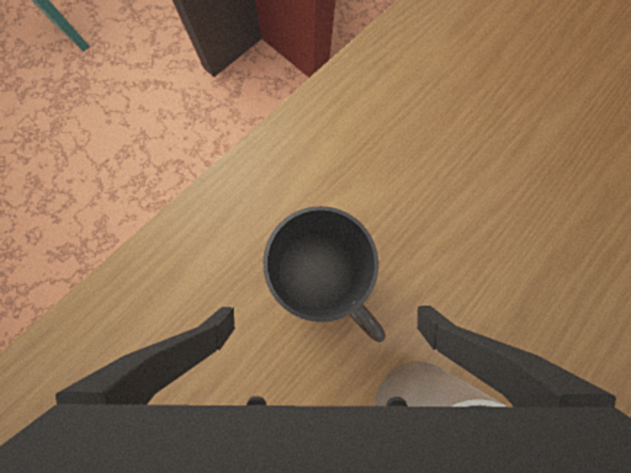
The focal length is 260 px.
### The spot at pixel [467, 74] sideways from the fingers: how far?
Right 177 mm

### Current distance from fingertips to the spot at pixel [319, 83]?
286 mm

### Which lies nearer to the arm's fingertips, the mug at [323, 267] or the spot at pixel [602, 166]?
The mug at [323, 267]

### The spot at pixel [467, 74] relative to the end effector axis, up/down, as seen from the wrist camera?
Up 217 mm

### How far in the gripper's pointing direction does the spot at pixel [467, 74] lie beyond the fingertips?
221 mm

